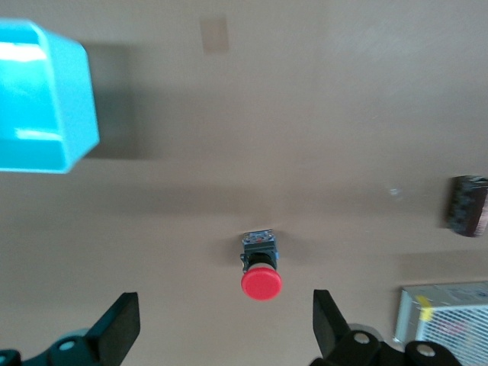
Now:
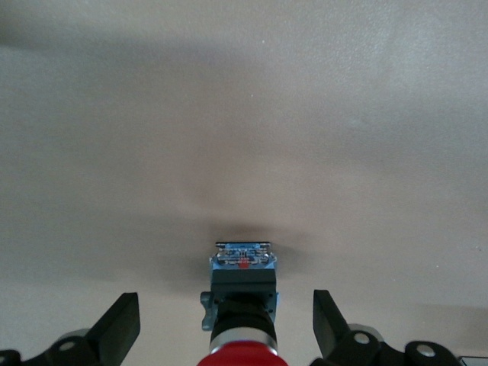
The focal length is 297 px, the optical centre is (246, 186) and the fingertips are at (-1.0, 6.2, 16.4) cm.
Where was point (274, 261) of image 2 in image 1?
[273, 237]
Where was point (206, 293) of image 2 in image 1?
[242, 254]
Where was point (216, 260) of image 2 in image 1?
[246, 240]
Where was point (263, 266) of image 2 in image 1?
[268, 240]
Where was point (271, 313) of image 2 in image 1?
[274, 261]
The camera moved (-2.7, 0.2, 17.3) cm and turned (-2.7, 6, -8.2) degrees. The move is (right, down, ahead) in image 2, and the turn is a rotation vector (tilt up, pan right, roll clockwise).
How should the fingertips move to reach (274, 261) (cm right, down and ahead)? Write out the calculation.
Match in image 1: (273, 237)
Lens distortion: small
Corrected for the turn = (273, 237) rotated by (2.7, -6, 8.2) degrees = (235, 224)
Shift in x = 235 - 274 = -39 px
Pixels from centre = 235 - 246 = -11 px
Depth = (focal length · move right - pixels from centre · move ahead) / shift = (297 · (-2.7) - (-11) · 17.3) / (-39) = (-801.9 - (-190.3)) / (-39) = -611.6 / (-39) = 15.7 cm
Right of the camera = (x - centre x) · depth / focal length = (274 - 246) · 15.7 / 297 = 1.5 cm
Down from the camera = (y - centre y) · depth / focal length = (261 - 186) · 15.7 / 297 = 4.0 cm
From the fingertips = (right, down, depth) - fingertips = (1.5, 4.0, 15.7) - (-1.0, 6.2, 16.4) = (2.5, -2.2, -0.7) cm
Between the fingers? no
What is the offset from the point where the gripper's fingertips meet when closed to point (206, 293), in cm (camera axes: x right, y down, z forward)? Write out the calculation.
Match in image 1: (242, 254)
Lens distortion: small
Corrected for the turn = (242, 254) rotated by (2.7, -6, 8.2) degrees = (202, 236)
Shift in y = 236 - 293 = -57 px
Pixels from centre = 236 - 186 = 50 px
Depth = (focal length · move down - pixels from centre · move ahead) / shift = (297 · 0.2 - 50 · 17.3) / (-57) = (59.4 - 865) / (-57) = -805.6 / (-57) = 14.1 cm
Right of the camera = (x - centre x) · depth / focal length = (206 - 246) · 14.1 / 297 = -1.9 cm
Down from the camera = (y - centre y) · depth / focal length = (293 - 186) · 14.1 / 297 = 5.1 cm
From the fingertips = (right, down, depth) - fingertips = (-1.9, 5.1, 14.1) - (-1.0, 6.2, 16.4) = (-0.9, -1.1, -2.3) cm
Between the fingers? maybe
